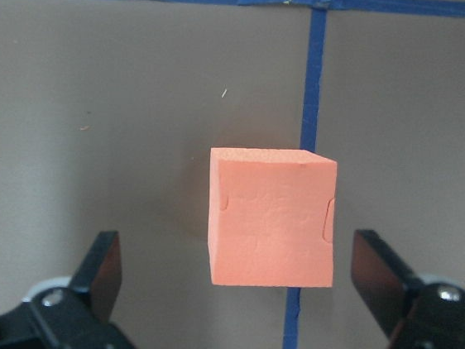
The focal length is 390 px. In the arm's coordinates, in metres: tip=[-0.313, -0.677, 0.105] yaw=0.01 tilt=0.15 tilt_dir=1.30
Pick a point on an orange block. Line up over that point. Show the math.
Orange block: at (270, 195)
Where the gripper would land: (229, 224)
Error right in the image ≈ 0.020 m
Error up in the image ≈ 0.014 m
Image right, in the arm's axes = (cos(yaw), sin(yaw)) = (cos(0.01), sin(0.01)) = (1.000, 0.010)
Image up, in the arm's axes = (-sin(yaw), cos(yaw)) = (-0.010, 1.000)
Move = error right × image right + error up × image up = 0.020 × (1.000, 0.010) + 0.014 × (-0.010, 1.000) = (0.020, 0.014) m
Goal = tip + move = (-0.313, -0.677) + (0.020, 0.014) = (-0.293, -0.663) m
Distance to move = √(0.020² + 0.014²) = 0.024 m
Lined up before the move (within 0.02 m)? 0.024 ≥ 0.02, so no
